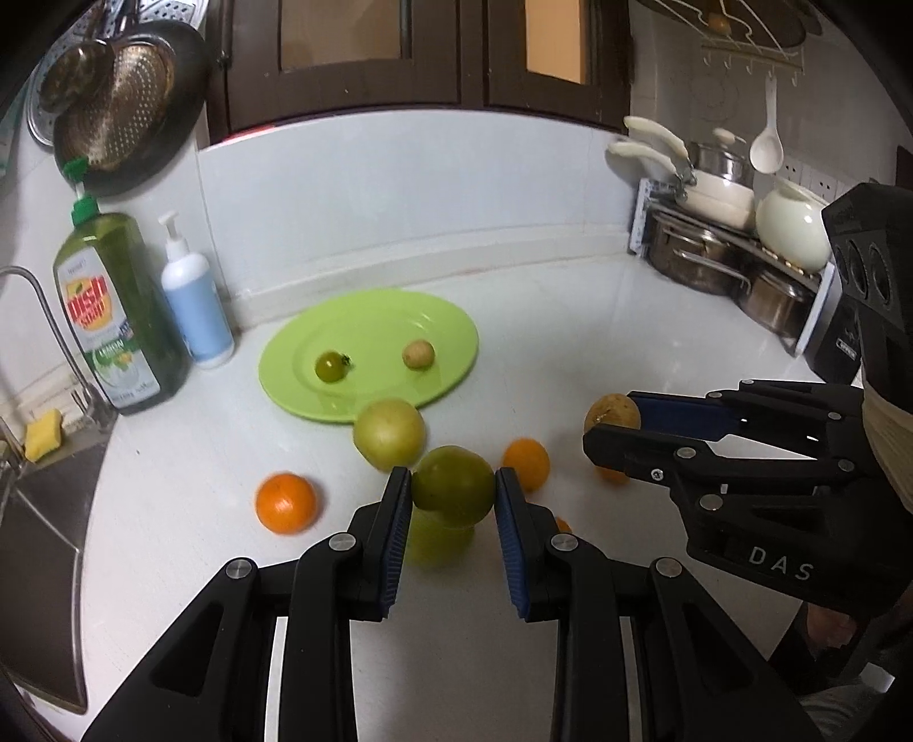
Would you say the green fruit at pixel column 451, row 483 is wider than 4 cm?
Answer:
no
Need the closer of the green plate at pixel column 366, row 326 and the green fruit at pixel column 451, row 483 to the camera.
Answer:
green fruit
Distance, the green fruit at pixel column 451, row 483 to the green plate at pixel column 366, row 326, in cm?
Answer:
31.1
